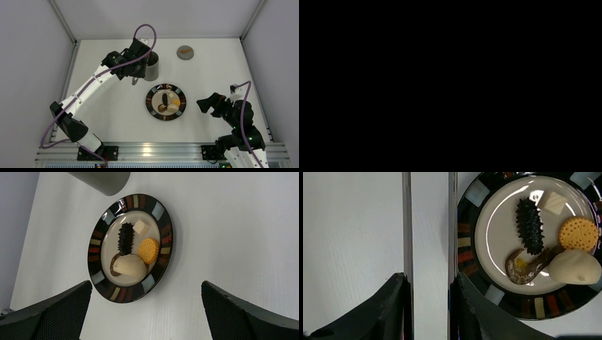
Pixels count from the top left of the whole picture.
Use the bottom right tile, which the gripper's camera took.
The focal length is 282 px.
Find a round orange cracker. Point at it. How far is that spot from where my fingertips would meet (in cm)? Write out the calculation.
Where the fingertips would meet: at (429, 280), depth ≈ 14.9 cm
Round orange cracker: at (577, 233), depth ≈ 36.2 cm
Forward = object depth - fingertip depth = 36.2 - 14.9 = 21.3 cm
Right of the fingertips ≈ 19.3 cm
Down from the fingertips ≈ -3.2 cm
Straight-line distance = √(forward² + right² + down²) = √(21.3² + 19.3² + (-3.2)²) = 28.9 cm
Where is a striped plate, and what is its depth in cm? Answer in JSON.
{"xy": [478, 192], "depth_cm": 35.8}
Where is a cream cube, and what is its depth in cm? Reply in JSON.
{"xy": [554, 202], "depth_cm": 35.5}
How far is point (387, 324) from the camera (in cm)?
8.3
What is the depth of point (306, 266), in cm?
40.5
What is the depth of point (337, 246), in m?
0.398
